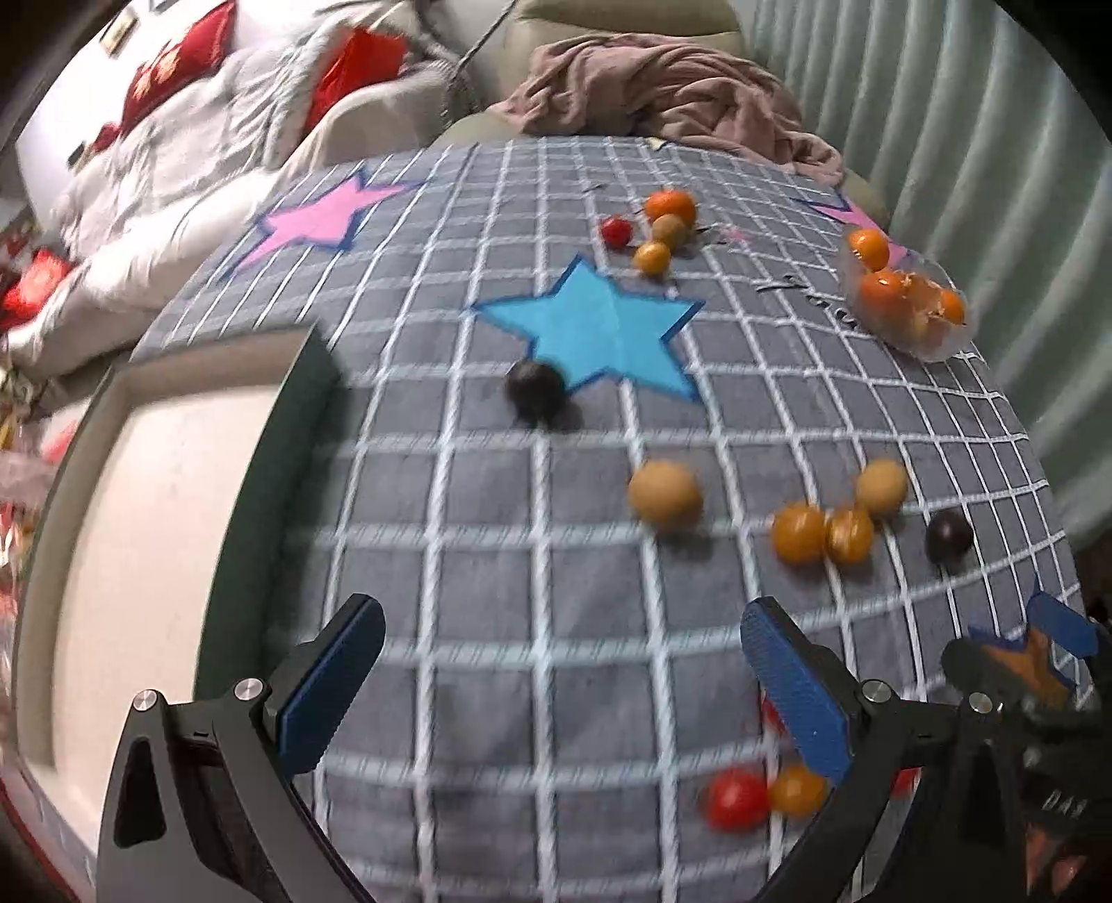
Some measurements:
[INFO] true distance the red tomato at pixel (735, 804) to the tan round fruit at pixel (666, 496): 104 mm
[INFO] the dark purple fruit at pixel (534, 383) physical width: 26 mm
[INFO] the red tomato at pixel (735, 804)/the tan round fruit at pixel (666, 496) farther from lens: the tan round fruit
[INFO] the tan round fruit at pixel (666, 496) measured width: 26 mm
